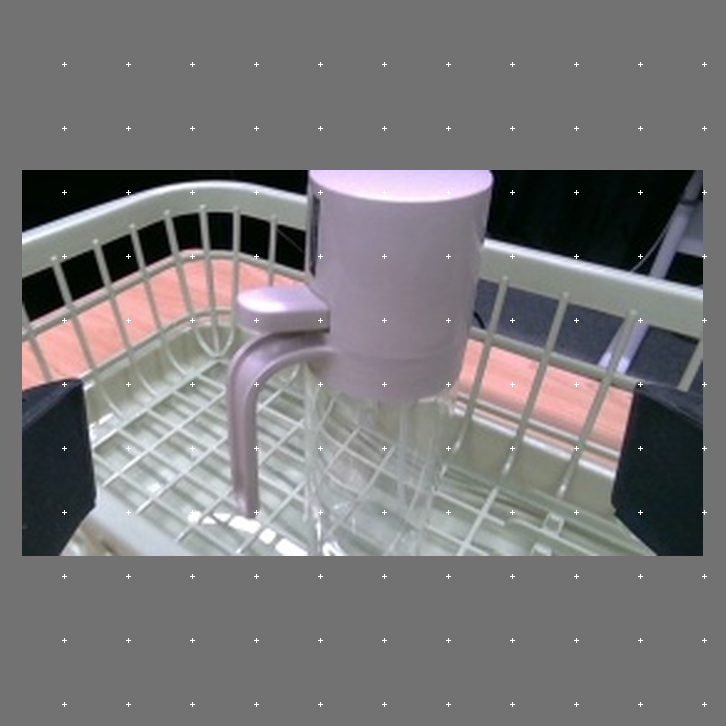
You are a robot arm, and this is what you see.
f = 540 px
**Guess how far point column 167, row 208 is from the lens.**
0.341 m

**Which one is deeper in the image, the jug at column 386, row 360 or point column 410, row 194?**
The jug at column 386, row 360

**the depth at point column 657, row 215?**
1.774 m

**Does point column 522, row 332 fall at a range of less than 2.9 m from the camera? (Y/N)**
Y

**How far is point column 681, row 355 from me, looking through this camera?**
1.673 m

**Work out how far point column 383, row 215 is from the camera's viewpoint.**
0.148 m

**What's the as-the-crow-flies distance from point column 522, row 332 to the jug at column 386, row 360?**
1.698 m

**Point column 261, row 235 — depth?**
1.681 m

